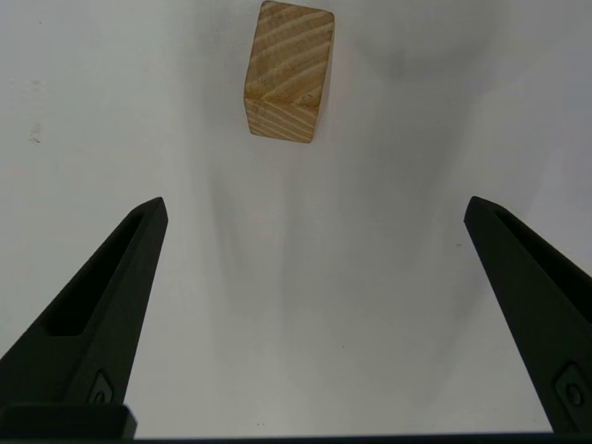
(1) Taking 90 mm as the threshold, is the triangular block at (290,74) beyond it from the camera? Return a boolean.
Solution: true
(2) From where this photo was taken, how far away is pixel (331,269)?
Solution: roughly 20.0 cm
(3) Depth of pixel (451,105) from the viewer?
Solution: roughly 14.6 cm
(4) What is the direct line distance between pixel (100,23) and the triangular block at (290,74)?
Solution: roughly 7.4 cm
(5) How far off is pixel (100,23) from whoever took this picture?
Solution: roughly 14.2 cm
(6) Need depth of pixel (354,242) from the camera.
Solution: roughly 18.8 cm
